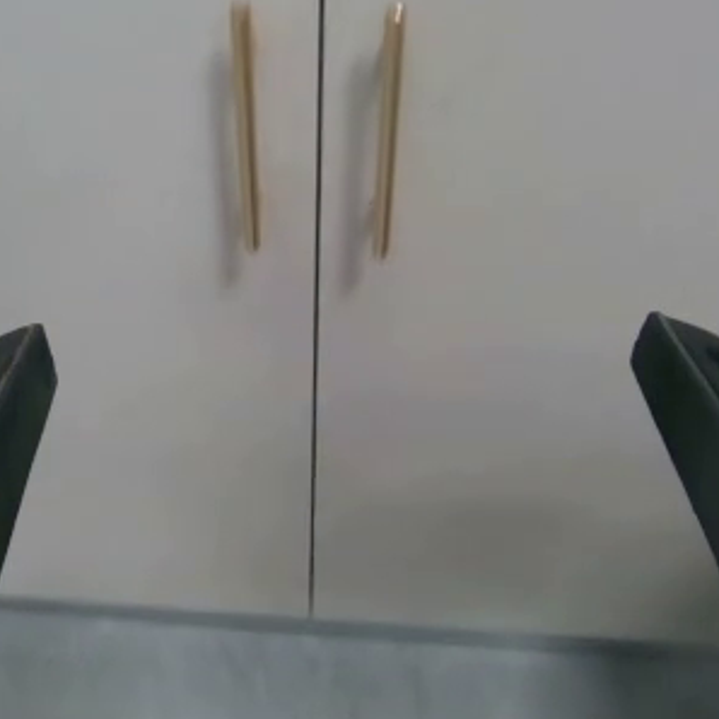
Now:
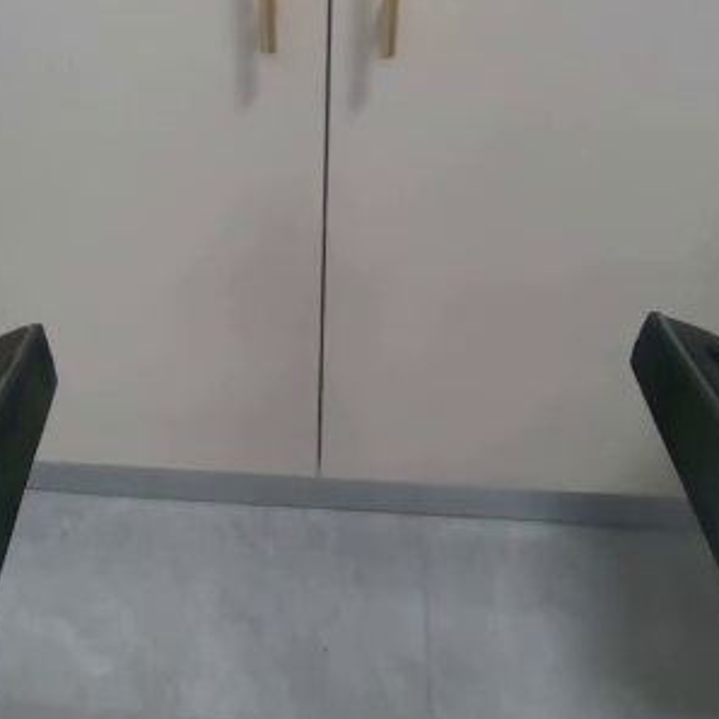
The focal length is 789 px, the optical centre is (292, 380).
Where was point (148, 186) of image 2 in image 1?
[127, 358]
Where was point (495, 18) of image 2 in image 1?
[498, 211]
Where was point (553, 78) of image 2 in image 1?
[561, 268]
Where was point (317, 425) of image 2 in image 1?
[309, 569]
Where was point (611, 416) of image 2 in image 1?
[618, 568]
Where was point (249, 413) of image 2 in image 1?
[238, 558]
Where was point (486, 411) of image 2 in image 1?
[486, 561]
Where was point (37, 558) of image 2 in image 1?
[19, 687]
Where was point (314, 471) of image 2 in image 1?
[306, 613]
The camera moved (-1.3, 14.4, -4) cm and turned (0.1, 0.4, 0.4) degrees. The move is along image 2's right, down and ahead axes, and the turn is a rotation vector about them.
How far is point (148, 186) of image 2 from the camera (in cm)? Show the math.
Same point in image 1: (127, 358)
Lens distortion: small
Corrected for the turn = (127, 358) rotated by (-0.1, -0.4, -0.4) degrees = (121, 361)
Parallax in y = 361 − 186 = 175 px
Pixels from centre = 361 − 380 = -19 px
Depth = (focal length × move down − pixels from centre × move ahead) ÷ parallax = (789 × 14.4 − (-19) × (-4)) ÷ 175 = (11361.6 − 76) ÷ 175 = 11285.6 ÷ 175 = 64.5 cm
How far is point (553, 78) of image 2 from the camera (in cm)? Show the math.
Same point in image 1: (561, 268)
Lens distortion: small
Corrected for the turn = (561, 268) rotated by (-0.1, -0.4, -0.4) degrees = (554, 268)
Parallax in y = 268 − 78 = 190 px
Pixels from centre = 268 − 380 = -112 px
Depth = (focal length × move down − pixels from centre × move ahead) ÷ parallax = (789 × 14.4 − (-112) × (-4)) ÷ 190 = (11361.6 − 448) ÷ 190 = 10913.6 ÷ 190 = 57.4 cm
